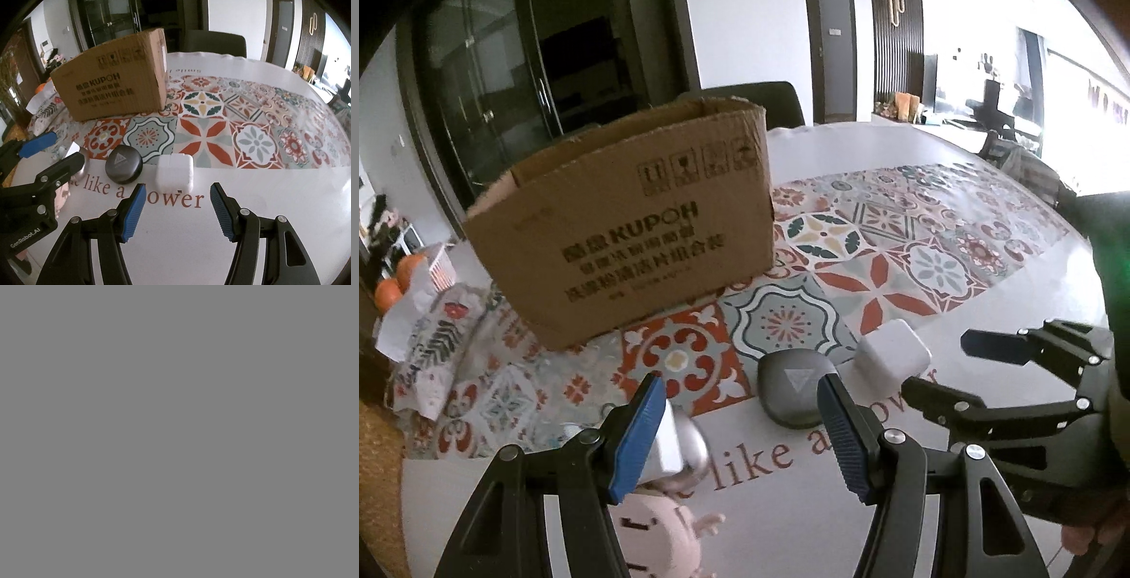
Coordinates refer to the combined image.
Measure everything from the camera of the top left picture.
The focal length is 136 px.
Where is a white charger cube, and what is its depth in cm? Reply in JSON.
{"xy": [175, 173], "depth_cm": 14.9}
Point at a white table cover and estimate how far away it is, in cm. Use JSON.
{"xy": [274, 208], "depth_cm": 13.6}
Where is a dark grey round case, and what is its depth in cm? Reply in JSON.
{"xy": [124, 166], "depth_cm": 16.0}
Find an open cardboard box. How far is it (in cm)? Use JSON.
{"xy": [114, 81], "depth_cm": 18.9}
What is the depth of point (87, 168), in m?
0.18
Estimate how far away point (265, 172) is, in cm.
16.7
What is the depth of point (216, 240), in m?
0.13
